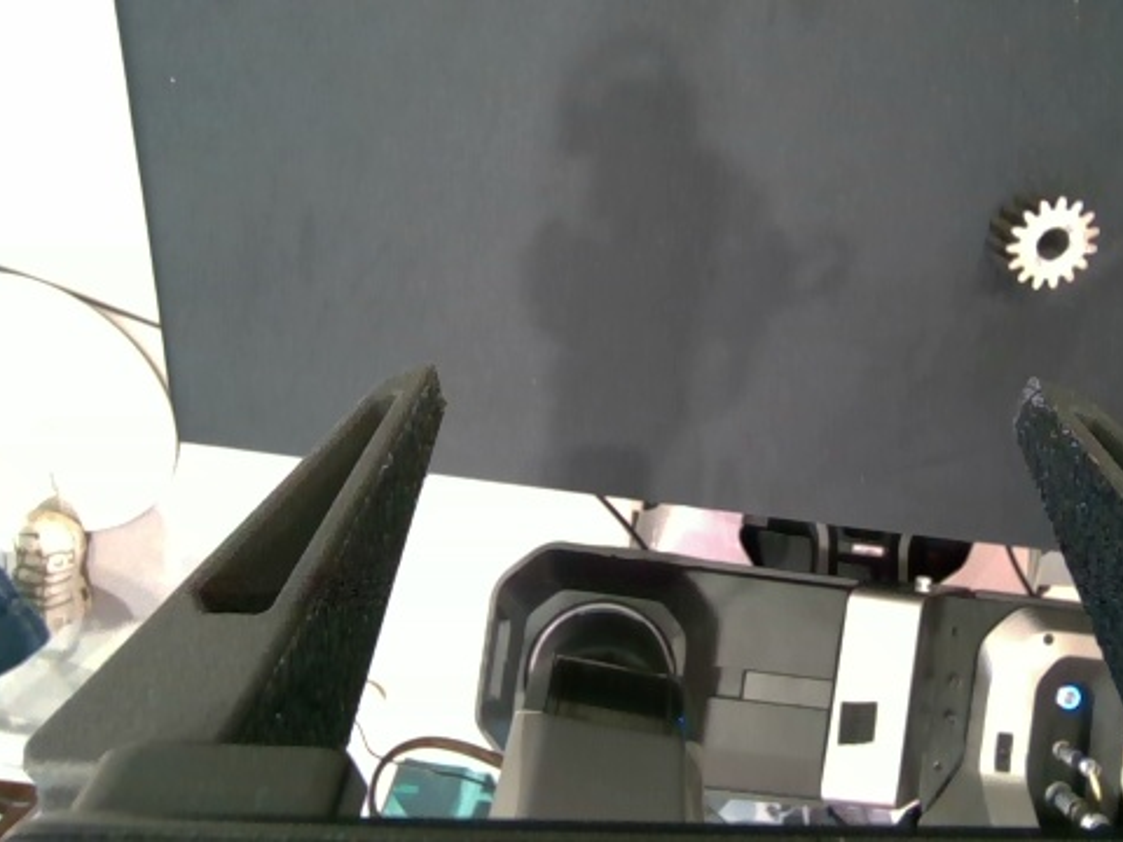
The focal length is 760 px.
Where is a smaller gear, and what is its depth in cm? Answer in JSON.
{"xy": [1044, 235], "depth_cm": 35.5}
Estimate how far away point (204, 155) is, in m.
0.350
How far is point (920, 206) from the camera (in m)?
0.364
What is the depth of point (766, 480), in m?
0.423
